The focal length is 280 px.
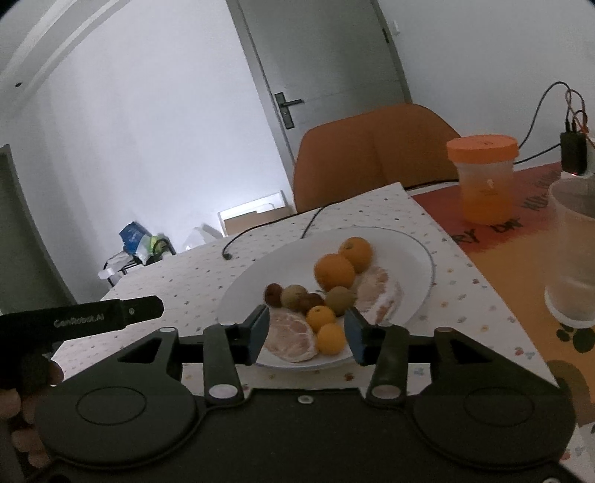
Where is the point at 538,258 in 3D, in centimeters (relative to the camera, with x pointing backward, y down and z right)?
(-21.7, 1.3, 24.4)

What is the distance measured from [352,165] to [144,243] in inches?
65.24

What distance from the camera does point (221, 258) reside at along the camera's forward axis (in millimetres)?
474

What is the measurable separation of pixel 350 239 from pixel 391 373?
23.8 centimetres

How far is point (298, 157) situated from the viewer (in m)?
0.683

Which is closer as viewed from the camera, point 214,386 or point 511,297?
point 214,386

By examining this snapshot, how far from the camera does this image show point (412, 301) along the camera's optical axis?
198mm

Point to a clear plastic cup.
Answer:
(575, 253)

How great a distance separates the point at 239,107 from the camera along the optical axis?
4.941 ft

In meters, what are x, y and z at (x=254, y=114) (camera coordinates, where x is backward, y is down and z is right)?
(-1.524, -0.798, -0.318)

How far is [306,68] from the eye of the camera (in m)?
1.384

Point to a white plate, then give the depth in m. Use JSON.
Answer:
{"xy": [417, 253], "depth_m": 0.243}

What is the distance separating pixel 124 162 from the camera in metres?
1.630

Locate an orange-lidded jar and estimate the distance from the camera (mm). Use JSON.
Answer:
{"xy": [483, 178], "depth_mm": 277}

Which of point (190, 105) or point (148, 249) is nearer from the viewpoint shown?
point (190, 105)

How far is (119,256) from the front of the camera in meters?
1.759

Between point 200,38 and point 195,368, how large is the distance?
186.6cm

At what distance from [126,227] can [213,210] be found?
676 millimetres

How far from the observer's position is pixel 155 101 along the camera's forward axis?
1.462m

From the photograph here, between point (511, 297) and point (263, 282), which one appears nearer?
point (511, 297)
